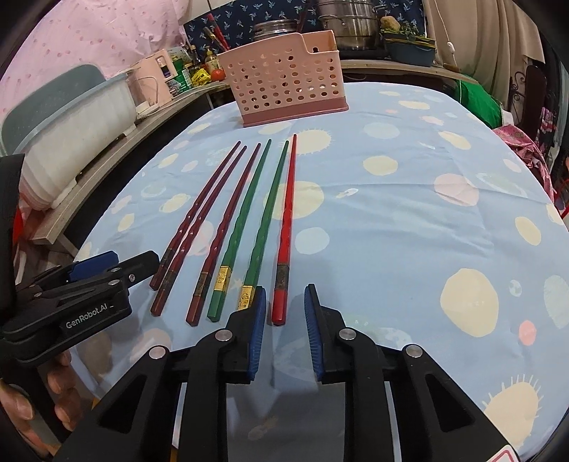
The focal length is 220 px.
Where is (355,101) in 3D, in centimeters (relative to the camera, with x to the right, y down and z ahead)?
(12.8, -25.2, 33.2)

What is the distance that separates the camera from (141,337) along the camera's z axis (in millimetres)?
133

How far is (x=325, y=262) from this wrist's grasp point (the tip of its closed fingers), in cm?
3.5

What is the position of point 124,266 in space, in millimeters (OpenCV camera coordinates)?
(-113, 19, 124)

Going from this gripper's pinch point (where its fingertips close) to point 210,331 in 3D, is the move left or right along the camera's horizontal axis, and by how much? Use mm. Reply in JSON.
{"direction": "left", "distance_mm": 50}

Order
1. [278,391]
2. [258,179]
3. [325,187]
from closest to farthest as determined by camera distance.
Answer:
[278,391], [325,187], [258,179]

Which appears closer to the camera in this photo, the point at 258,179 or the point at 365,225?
the point at 365,225

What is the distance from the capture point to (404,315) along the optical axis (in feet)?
0.348

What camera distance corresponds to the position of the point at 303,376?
3.92 inches

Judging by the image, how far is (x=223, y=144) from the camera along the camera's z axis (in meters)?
0.318

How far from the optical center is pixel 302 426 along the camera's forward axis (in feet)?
0.266

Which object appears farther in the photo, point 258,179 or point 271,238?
point 258,179

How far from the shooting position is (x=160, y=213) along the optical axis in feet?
0.770

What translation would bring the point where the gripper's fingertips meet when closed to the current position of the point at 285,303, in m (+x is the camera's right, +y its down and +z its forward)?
(-0.001, 0.003, 0.000)

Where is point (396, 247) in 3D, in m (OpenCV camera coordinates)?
(0.074, 0.006, 0.136)

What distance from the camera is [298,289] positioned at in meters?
0.135

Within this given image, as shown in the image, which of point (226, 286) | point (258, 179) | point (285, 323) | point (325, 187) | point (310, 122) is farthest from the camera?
point (310, 122)

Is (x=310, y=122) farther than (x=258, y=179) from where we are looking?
Yes

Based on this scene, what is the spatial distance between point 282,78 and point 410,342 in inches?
14.23

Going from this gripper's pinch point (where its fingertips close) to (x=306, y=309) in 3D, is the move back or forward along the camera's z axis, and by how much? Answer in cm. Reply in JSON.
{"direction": "back", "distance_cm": 2.1}

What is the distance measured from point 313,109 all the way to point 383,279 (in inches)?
11.99

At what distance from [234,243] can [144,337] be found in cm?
10.7

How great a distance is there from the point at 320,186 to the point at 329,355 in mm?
154

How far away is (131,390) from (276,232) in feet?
0.467

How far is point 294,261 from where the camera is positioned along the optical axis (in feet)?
0.490

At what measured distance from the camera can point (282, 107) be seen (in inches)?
12.49

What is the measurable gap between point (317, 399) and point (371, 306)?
6.0 cm
